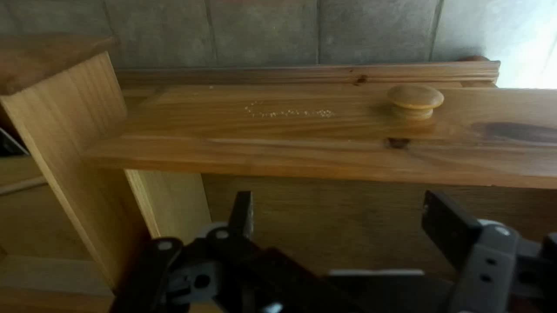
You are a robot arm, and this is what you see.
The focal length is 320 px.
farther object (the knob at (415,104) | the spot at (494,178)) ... knob at (415,104)
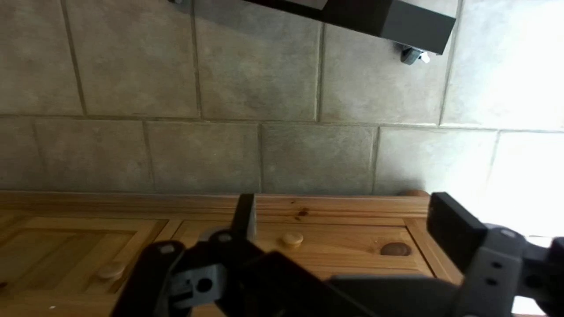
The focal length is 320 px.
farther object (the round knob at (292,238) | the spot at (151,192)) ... spot at (151,192)
